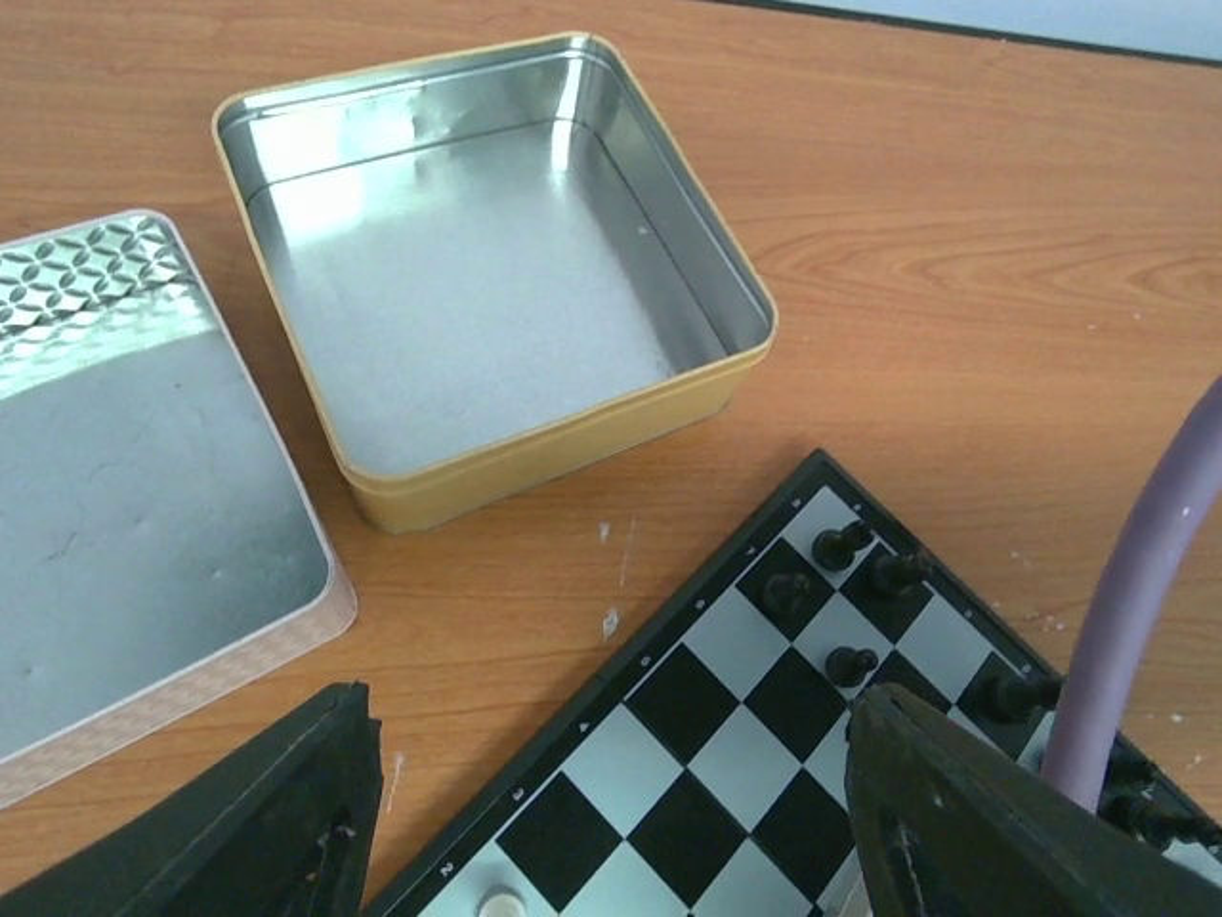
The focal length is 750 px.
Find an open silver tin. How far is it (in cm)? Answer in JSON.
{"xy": [554, 430], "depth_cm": 27.0}
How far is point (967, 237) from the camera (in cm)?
42.3
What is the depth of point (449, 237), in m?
0.356
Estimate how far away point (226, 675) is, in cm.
24.6
